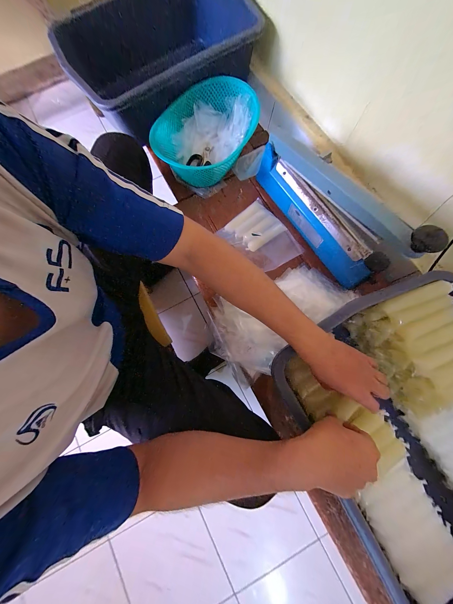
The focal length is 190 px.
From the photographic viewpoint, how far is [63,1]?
1016 mm

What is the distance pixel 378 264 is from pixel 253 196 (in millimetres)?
359

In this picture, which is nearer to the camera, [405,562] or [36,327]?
[36,327]

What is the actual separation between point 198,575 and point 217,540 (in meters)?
0.10

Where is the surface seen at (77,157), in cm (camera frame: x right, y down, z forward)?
(-14.9, -14.5, 19.5)

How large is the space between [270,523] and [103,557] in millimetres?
546

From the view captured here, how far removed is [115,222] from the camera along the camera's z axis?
0.776ft

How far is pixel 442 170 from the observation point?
360mm

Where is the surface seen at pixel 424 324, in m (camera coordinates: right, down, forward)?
(0.338, 0.038, 0.333)

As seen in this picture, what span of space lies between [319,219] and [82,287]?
1.565 feet

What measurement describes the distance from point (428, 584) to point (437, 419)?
0.806 ft

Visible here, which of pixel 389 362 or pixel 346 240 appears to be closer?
pixel 389 362

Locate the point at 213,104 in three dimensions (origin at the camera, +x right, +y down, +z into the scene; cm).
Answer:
(-3.6, -55.8, 54.9)

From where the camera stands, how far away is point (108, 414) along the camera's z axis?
0.39m

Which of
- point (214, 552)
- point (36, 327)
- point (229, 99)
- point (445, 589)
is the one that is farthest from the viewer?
point (214, 552)

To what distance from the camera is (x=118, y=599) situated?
1.960ft

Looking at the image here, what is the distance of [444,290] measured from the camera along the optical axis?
32.9cm

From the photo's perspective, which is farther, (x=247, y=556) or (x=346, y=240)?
(x=247, y=556)

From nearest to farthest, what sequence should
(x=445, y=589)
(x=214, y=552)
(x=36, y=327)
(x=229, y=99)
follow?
(x=36, y=327), (x=445, y=589), (x=229, y=99), (x=214, y=552)

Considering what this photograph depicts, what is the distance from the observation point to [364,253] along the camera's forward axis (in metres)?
0.41

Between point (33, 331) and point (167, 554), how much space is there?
90.8cm

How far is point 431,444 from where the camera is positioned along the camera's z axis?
37.7cm

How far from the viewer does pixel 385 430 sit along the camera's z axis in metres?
0.32
